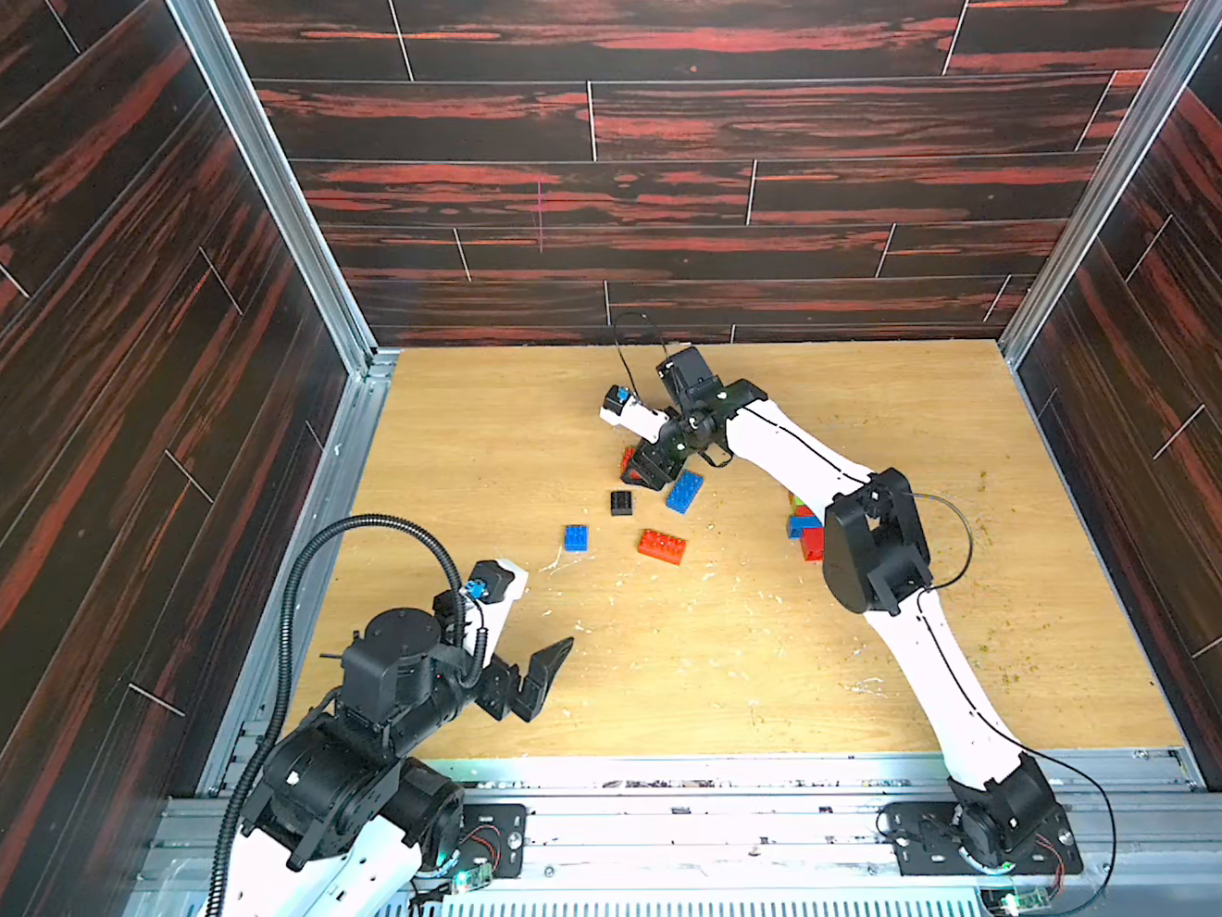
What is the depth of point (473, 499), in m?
1.048
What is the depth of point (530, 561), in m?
0.977
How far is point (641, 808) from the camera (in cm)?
78.6
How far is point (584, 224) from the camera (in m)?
1.035
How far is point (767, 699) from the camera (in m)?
0.857
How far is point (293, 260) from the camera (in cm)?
105.2
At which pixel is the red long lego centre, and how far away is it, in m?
(653, 545), 0.968 m
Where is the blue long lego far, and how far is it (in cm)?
(683, 495), 102.2 cm
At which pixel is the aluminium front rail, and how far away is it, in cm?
(604, 835), 76.6 cm
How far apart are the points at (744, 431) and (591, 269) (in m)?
0.477
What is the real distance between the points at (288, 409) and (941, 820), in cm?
103.0
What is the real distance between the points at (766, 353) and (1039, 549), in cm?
53.2
